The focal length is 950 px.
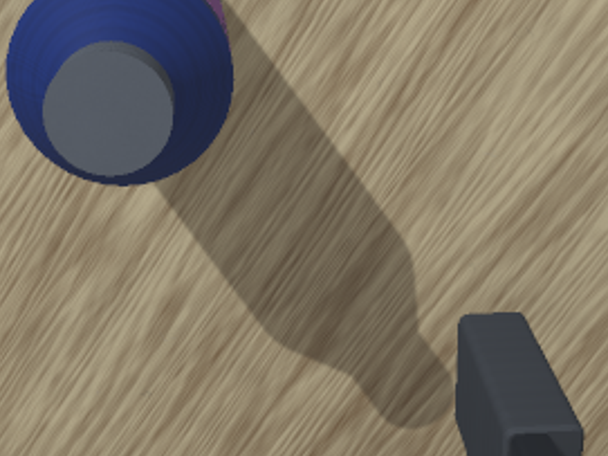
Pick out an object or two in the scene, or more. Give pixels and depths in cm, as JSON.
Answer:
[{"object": "bottle", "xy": [117, 66], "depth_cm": 21.4}]

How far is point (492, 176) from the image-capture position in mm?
371

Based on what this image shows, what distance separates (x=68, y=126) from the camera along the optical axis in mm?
218

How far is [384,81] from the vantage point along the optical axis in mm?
353

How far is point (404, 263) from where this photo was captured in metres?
0.381

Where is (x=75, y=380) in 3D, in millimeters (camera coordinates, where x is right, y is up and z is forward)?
(-92, -61, 384)

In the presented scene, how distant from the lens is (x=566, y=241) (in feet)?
1.262

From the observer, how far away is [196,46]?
0.796 feet

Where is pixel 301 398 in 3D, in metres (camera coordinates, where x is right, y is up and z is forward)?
(-0.001, -0.070, 0.398)

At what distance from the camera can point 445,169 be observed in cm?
36.8

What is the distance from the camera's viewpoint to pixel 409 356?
0.396 meters
